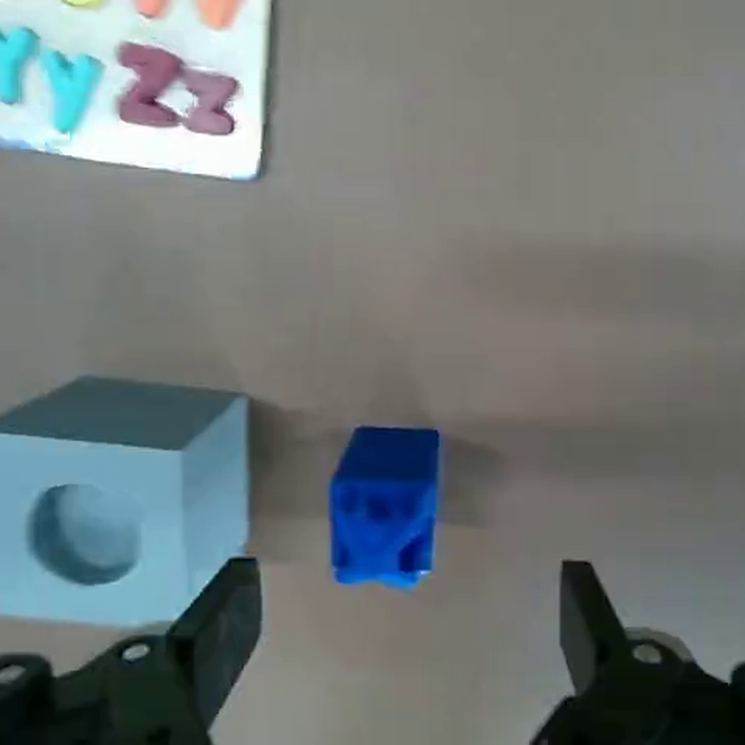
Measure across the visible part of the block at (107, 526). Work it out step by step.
Physical size ≈ 12.1 cm
Opposite edges: (107, 379), (107, 624)
Size in the image = 624 - 379 = 245 px
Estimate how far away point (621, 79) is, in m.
0.275
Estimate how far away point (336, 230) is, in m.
0.296
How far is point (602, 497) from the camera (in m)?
0.332
